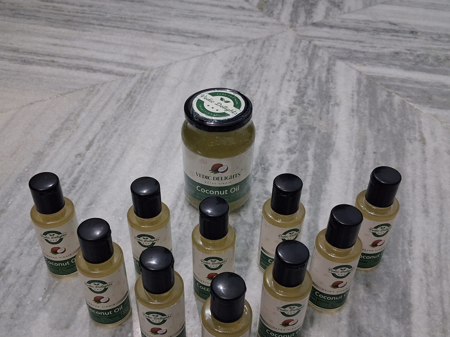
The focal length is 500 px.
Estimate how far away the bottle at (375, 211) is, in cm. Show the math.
Edges: (380, 166), (371, 269)
Real size ≈ 10.9 cm
Size in pixels = √((380 - 371)² + (269 - 166)²) = 103 px
Depth = focal length × real size / size in pixels = 500 × 10.9 / 103 = 52.9 cm
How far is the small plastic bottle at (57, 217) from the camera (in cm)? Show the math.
Edges: (39, 173), (71, 274)
Real size ≈ 11.2 cm
Size in pixels = √((71 - 39)² + (274 - 173)²) = 106 px
Depth = focal length × real size / size in pixels = 500 × 11.2 / 106 = 52.8 cm
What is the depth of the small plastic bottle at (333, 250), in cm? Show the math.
Edges: (347, 204), (324, 310)
Real size ≈ 10.6 cm
Size in pixels = √((347 - 324)² + (310 - 204)²) = 108 px
Depth = focal length × real size / size in pixels = 500 × 10.6 / 108 = 49.1 cm
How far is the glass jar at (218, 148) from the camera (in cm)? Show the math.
Edges: (207, 88), (197, 206)
Real size ≈ 14.4 cm
Size in pixels = √((207 - 197)² + (206 - 88)²) = 118 px
Depth = focal length × real size / size in pixels = 500 × 14.4 / 118 = 61.0 cm
